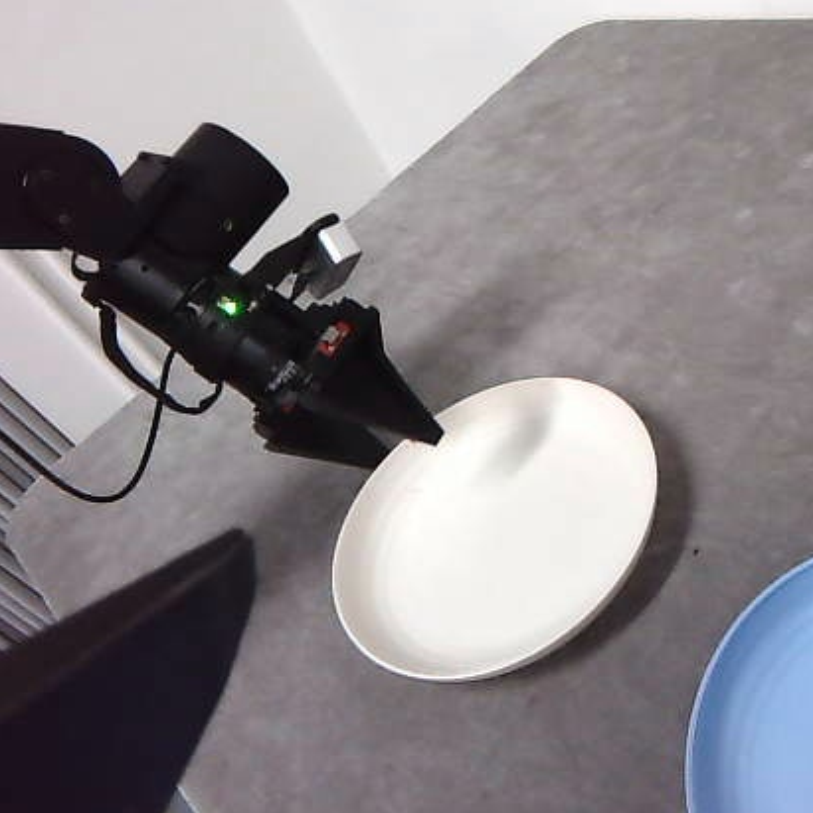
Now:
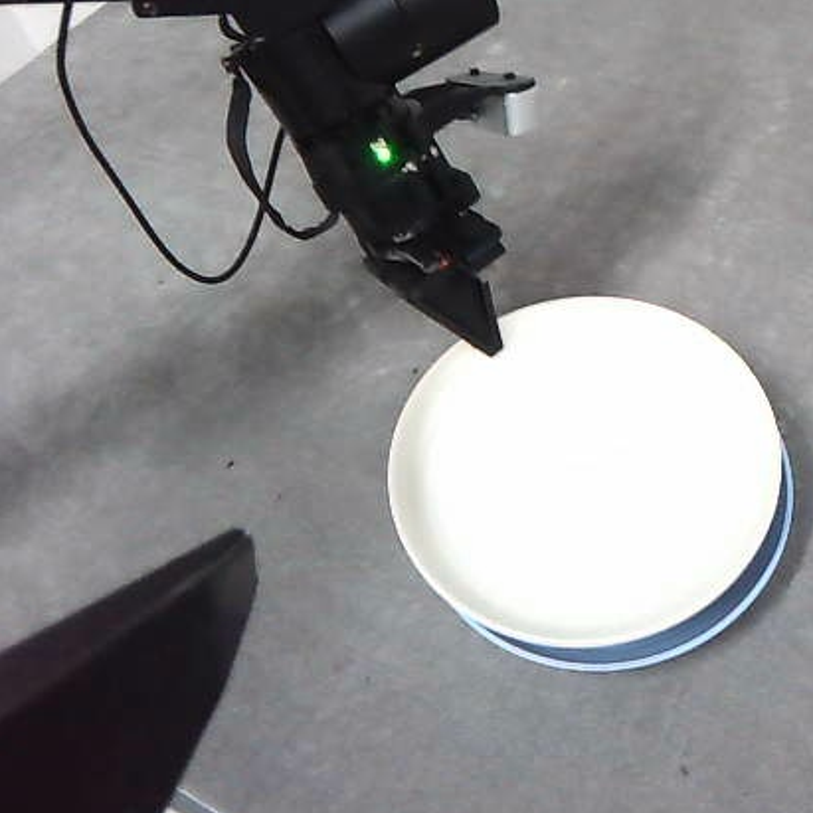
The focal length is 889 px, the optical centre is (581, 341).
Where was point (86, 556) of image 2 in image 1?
[334, 739]
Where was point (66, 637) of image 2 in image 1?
on the gripper
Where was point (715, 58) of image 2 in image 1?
out of view
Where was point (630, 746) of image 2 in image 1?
out of view
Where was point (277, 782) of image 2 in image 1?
out of view
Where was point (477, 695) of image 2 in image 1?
out of view
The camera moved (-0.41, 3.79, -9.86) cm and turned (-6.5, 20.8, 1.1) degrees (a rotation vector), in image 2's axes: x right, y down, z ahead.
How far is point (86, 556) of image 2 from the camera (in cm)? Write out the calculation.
Same point in image 1: (334, 739)
Lens distortion: small
With the camera's turn undone = (334, 739) rotated by (6.5, -20.8, -1.1) degrees = (-40, 692)
Disparity in y = 692 − 556 = 136 px
Pixels from centre = 692 − 341 = 351 px
Depth = (focal length × move down − pixels from centre × move ahead) / disparity = (889 × 3.79 − 351 × (-9.86)) / 136 = (3369.31 − (-3460.86)) / 136 = 6830.17 / 136 = 50.2 cm
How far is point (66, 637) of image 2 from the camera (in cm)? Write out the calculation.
Same point in image 1: it moves with the camera, so can't triangulate
Depth ≈ 9.1 cm
